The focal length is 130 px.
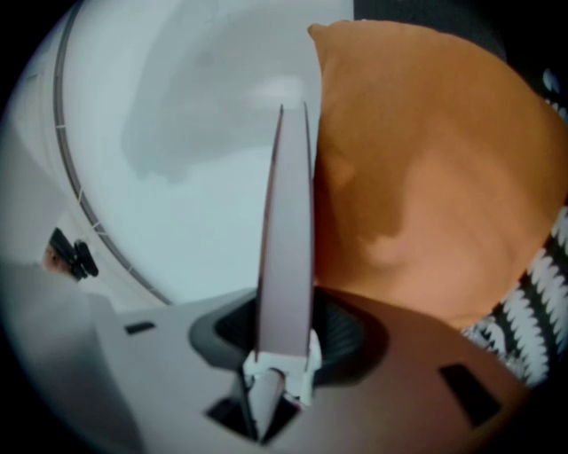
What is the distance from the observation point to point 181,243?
0.521 meters

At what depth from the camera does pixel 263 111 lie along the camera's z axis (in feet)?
0.698

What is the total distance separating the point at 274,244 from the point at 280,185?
0.157 ft

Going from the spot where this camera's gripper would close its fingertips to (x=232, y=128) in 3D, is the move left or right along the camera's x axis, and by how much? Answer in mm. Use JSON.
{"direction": "left", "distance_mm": 107}

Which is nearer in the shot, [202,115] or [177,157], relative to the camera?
[202,115]

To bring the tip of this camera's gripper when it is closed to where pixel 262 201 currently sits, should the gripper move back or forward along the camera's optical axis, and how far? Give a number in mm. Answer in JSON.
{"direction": "forward", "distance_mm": 236}

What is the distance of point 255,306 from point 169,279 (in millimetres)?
1421

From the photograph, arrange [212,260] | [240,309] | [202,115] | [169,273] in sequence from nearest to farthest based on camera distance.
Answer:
[240,309]
[202,115]
[212,260]
[169,273]

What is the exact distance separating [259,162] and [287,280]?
266mm

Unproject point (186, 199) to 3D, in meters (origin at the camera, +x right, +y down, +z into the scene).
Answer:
(-0.320, -0.075, 0.365)

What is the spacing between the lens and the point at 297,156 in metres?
0.114

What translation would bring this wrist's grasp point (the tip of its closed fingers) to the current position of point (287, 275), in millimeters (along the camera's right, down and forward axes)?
(7, -16, -15)

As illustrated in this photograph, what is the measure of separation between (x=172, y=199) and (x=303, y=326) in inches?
20.43

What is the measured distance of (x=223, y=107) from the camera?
209 millimetres

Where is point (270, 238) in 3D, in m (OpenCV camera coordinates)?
(-0.013, 0.012, 0.098)

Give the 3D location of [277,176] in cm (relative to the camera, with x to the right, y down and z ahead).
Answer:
(-0.8, -4.0, 11.0)

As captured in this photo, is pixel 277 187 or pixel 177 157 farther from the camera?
pixel 177 157

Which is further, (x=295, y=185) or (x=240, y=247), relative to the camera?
(x=240, y=247)

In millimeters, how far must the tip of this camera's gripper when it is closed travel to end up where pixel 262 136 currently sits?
274

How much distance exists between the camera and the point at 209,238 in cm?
46.6

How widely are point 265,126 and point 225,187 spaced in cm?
18.2

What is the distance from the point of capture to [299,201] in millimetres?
104

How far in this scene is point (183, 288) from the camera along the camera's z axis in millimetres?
977

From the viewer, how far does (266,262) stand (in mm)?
94

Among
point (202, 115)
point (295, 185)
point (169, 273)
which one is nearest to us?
point (295, 185)

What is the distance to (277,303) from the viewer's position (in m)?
0.084

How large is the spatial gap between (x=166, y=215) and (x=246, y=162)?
0.426 metres
